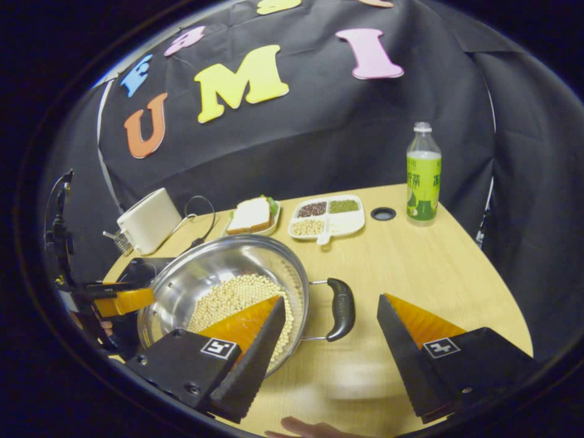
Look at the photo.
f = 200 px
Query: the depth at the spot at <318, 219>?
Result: 41.0 centimeters
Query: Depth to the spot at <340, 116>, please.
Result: 52.3 centimeters
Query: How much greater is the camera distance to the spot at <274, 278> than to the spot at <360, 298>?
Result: 3.9 centimeters
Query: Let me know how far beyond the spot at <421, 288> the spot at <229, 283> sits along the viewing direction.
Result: 8.9 centimeters
